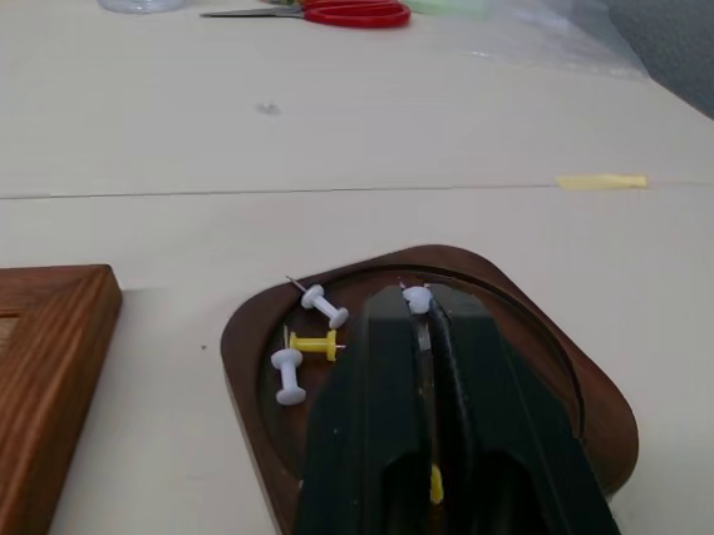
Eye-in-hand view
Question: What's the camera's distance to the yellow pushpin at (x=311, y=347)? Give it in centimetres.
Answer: about 13.6 centimetres

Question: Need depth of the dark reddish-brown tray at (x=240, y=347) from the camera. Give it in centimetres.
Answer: about 13.5 centimetres

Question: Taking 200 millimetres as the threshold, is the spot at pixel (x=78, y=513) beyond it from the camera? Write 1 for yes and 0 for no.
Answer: 0

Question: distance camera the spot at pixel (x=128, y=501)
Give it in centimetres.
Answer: about 11.0 centimetres

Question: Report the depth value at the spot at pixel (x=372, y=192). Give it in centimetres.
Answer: about 21.7 centimetres

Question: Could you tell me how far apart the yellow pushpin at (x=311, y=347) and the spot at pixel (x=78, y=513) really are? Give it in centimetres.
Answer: about 6.4 centimetres

